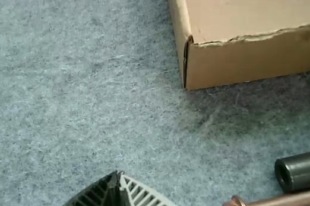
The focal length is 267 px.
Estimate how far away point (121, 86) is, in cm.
18.7
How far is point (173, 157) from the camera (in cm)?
16.4
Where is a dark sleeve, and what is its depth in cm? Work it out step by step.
Location: (301, 169)
Edge pixels: (298, 155), (306, 190)
Apparent size = √((306 - 298)² + (190 - 155)²) = 36 px
Real size ≈ 1.8 cm
Depth = focal length · real size / apparent size = 267 · 1.8 / 36 = 13.4 cm
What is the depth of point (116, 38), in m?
0.20
